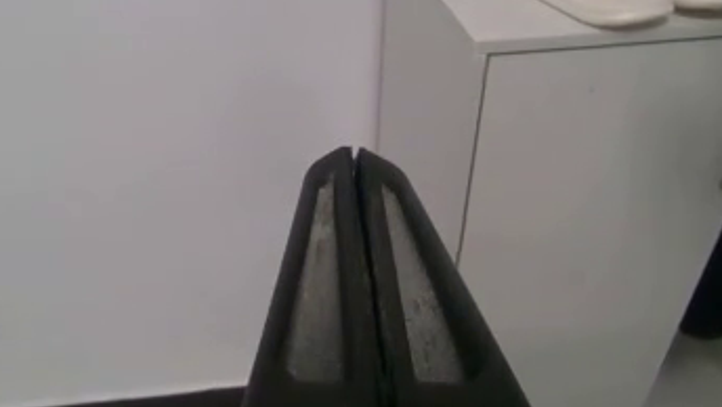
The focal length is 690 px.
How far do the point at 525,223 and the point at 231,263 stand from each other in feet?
1.527

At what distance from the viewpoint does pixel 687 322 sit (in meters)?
0.893

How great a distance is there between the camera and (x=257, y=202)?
895mm

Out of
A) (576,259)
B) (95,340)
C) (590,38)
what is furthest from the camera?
(95,340)

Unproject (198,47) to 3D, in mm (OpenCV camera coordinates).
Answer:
(-188, -178, 759)

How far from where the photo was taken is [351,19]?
0.786 meters

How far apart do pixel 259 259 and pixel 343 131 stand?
0.745ft

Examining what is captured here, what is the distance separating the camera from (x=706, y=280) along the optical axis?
92.4 centimetres

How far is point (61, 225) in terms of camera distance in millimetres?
844

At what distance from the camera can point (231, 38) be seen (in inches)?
30.09

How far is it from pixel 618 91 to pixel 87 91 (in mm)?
557

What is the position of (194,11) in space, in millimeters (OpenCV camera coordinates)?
(-187, -212, 736)

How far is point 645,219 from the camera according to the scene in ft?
2.149

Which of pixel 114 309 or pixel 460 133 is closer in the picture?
pixel 460 133

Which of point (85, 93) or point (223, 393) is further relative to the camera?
point (223, 393)

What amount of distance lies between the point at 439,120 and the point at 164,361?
0.638 metres

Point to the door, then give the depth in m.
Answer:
(616, 215), 0.641 m

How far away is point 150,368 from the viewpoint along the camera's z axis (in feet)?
3.356
